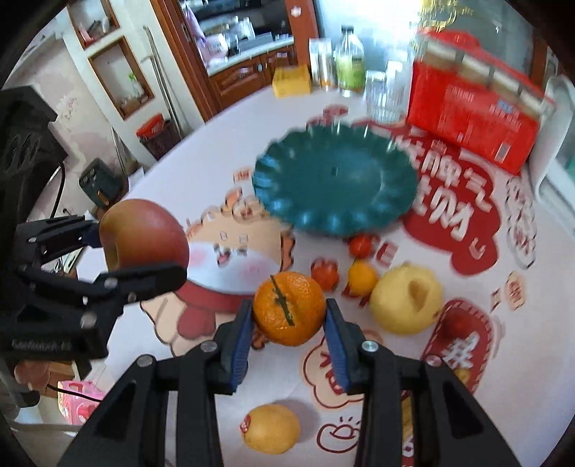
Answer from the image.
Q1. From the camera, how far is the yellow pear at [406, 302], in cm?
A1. The yellow pear at [406, 302] sits 16 cm from the camera.

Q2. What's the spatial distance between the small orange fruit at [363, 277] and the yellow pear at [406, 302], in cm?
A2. The real-world distance between the small orange fruit at [363, 277] and the yellow pear at [406, 302] is approximately 6 cm.

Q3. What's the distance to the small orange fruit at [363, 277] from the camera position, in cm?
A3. The depth of the small orange fruit at [363, 277] is 21 cm.

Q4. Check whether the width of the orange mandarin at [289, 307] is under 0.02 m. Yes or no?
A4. No

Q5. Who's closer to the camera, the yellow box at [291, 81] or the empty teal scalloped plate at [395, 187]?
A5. Between the yellow box at [291, 81] and the empty teal scalloped plate at [395, 187], the one closer to the camera is the empty teal scalloped plate.

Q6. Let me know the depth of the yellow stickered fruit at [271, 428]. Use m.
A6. The depth of the yellow stickered fruit at [271, 428] is 0.14 m.

